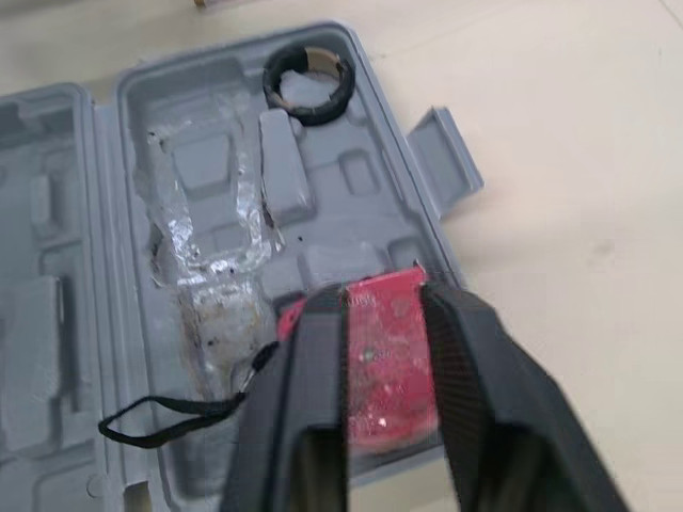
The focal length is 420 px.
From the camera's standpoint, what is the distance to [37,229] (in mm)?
183

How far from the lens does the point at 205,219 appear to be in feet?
0.60

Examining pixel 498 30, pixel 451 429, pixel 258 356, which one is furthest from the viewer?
pixel 498 30

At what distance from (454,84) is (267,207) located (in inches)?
4.70

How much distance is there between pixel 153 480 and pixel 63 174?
0.468 feet

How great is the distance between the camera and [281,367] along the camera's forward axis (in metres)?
0.07

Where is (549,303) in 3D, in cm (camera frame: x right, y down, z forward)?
(8.3, 1.9, 17.1)

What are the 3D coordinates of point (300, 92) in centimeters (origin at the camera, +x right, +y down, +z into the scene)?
(-2.2, -8.1, 20.6)

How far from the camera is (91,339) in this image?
15.4cm

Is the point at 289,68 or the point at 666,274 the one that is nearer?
the point at 666,274

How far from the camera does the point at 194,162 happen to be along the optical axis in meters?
0.19

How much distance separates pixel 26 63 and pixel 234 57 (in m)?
0.13

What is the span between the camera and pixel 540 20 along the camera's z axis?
23.4 cm

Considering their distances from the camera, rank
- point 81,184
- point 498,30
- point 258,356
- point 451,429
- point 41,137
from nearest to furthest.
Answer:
point 451,429
point 258,356
point 81,184
point 41,137
point 498,30

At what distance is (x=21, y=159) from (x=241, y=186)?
0.11 m

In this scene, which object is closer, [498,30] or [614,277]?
[614,277]

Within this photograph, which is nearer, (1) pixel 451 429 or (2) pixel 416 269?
(1) pixel 451 429

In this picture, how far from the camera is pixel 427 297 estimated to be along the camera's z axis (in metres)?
0.09

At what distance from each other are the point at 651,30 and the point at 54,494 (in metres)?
0.34

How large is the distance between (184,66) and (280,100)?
0.05 meters

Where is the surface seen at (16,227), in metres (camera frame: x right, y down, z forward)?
(-0.146, -0.013, 0.185)

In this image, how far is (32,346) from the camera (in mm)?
154

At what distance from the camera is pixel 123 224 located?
177mm
